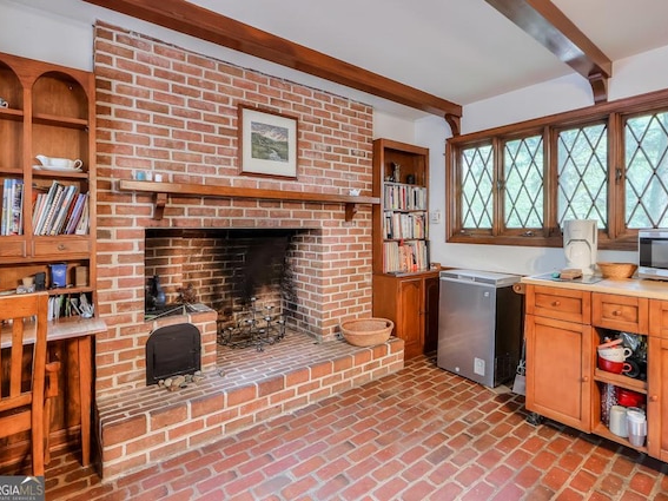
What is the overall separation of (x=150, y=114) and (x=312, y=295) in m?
1.77

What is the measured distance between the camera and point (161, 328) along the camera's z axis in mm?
2259

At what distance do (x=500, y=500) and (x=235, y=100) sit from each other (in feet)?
8.88

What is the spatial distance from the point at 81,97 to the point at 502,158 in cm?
306

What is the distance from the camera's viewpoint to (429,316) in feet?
11.1

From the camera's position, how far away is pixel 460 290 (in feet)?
9.31

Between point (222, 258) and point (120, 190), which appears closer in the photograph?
point (120, 190)

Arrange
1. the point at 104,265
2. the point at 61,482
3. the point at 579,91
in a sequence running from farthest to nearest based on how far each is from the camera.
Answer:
the point at 579,91 > the point at 104,265 > the point at 61,482

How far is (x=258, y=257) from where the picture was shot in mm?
3227

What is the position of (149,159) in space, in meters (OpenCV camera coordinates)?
(-1.10, -0.54, 2.20)

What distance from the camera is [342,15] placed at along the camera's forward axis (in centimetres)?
195

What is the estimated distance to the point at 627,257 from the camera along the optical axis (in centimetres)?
241

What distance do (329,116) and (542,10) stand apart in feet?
5.46

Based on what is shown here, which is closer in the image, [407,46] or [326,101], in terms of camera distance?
[407,46]

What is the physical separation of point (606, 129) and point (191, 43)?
283 cm

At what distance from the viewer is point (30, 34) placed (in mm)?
1924

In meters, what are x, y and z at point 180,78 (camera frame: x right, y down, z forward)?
(-0.95, -1.07, 2.29)

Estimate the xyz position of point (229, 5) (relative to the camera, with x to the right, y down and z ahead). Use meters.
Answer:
(-0.53, -1.24, 1.86)

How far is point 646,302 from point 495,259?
1.44 m

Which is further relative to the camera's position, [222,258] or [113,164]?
[222,258]

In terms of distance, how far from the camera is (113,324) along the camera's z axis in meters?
2.10

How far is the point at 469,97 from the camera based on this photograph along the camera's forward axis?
10.3 feet

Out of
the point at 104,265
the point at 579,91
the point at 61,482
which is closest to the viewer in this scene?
the point at 61,482
